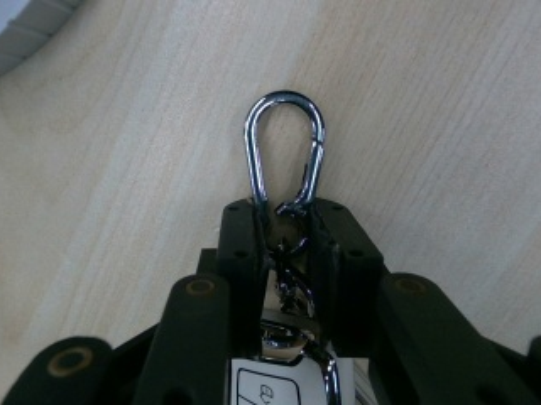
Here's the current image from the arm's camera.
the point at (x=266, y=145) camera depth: 11 cm.
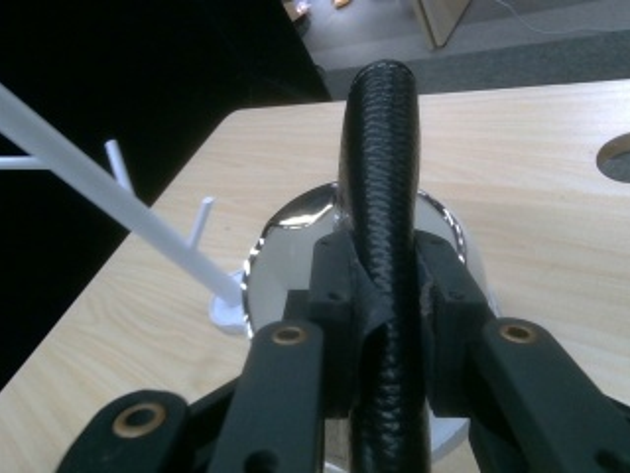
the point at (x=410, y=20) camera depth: 205 cm.
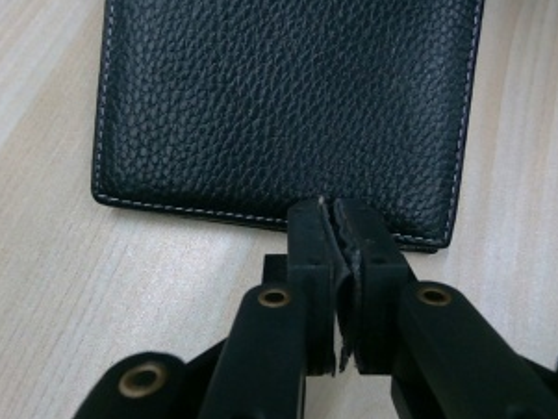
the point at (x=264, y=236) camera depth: 12 cm.
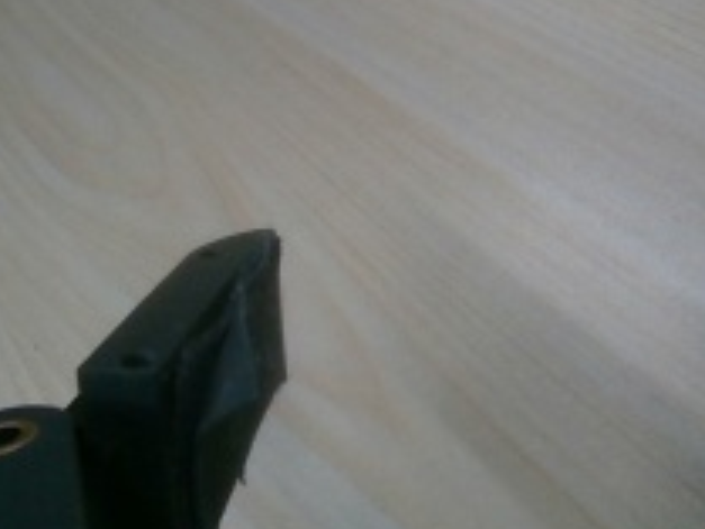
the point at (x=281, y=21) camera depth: 18 cm.
